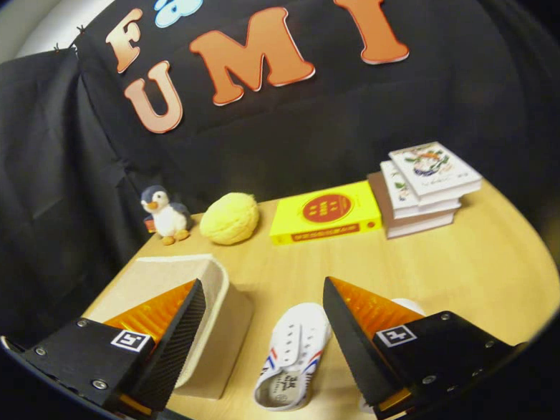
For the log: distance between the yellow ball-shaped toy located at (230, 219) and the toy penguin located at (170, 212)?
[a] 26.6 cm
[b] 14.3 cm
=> a
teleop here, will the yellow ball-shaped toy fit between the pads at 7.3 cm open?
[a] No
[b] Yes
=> a
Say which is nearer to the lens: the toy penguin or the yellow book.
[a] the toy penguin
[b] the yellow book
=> b
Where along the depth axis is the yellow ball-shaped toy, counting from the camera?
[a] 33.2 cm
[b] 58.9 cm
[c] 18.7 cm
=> b
